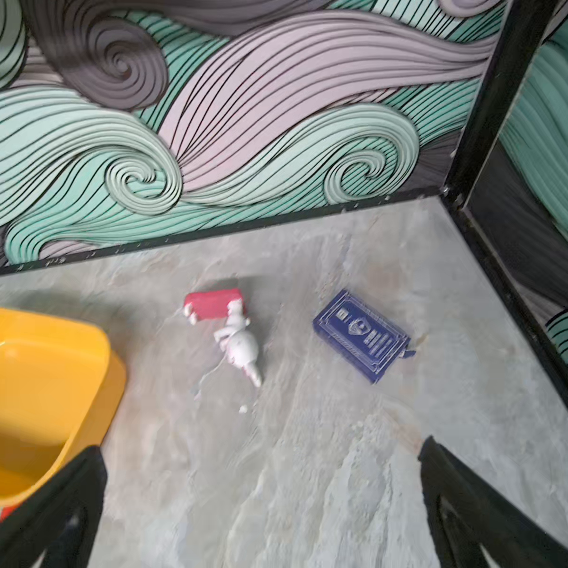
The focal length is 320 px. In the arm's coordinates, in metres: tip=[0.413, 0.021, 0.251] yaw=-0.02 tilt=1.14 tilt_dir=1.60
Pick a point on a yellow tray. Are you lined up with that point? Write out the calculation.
Yellow tray: pixel (8, 391)
Going straight down, the gripper lands at: (286, 524)
Error right in the image ≈ -0.340 m
Error up in the image ≈ 0.125 m
Image right, in the arm's axes = (cos(yaw), sin(yaw)) = (cos(-0.02), sin(-0.02)) = (1.000, -0.020)
Image up, in the arm's axes = (-sin(yaw), cos(yaw)) = (0.020, 1.000)
Move = error right · image right + error up · image up = -0.340 · (1.000, -0.020) + 0.125 · (0.020, 1.000) = (-0.338, 0.132) m
New position = tip + move = (0.413, 0.021) + (-0.338, 0.132) = (0.075, 0.153) m
Length of the move = √((-0.338)² + 0.132²) = 0.363 m
Lined up (within 0.02 m)? 0.363 ≥ 0.02, so no
